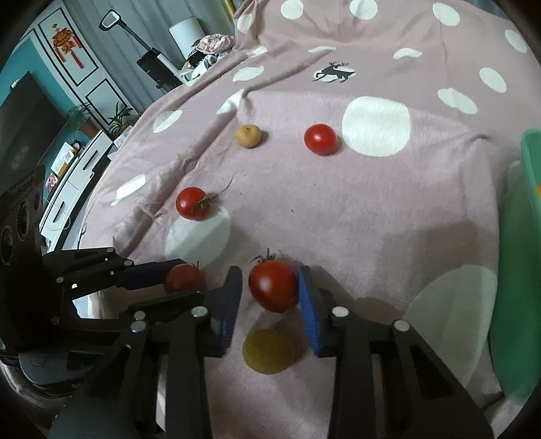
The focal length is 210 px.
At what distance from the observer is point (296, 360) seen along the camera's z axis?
99 millimetres

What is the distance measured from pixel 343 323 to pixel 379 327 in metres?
0.017

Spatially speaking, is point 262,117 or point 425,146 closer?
point 425,146

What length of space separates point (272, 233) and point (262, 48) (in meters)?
0.557

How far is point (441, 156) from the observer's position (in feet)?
0.400

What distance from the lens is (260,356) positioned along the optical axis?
0.091 m

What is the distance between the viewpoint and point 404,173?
143mm

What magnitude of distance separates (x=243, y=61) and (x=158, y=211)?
0.464m

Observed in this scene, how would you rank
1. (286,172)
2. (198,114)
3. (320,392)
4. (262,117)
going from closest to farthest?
(320,392)
(286,172)
(262,117)
(198,114)

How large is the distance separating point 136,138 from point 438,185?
1.619 ft

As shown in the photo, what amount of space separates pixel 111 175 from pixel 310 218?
1.314ft

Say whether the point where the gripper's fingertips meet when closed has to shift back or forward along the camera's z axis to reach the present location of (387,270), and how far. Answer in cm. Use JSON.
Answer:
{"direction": "back", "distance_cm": 2.0}

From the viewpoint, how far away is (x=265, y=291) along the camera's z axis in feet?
0.356

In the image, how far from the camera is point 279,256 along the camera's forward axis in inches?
5.58

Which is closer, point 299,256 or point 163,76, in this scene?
point 299,256

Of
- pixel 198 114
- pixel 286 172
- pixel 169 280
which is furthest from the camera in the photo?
pixel 198 114

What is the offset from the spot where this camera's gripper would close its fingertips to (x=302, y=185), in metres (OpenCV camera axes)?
(0.024, -0.066, 0.039)

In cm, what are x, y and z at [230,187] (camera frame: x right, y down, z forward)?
(-3.9, -3.2, 19.2)

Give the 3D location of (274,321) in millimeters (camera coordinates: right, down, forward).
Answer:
(1, 62, 118)

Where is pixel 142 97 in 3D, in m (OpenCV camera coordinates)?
(-1.343, -1.279, 1.547)

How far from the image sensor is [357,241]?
12.8cm

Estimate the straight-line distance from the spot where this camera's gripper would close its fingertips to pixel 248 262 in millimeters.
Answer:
26

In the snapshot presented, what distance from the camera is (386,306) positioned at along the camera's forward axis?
0.098 meters

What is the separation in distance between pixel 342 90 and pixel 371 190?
0.167 m

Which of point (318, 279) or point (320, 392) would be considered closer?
point (320, 392)

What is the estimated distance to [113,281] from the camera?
119 millimetres

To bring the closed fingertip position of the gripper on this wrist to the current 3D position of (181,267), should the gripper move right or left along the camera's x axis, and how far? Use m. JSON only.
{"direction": "left", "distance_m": 0.066}
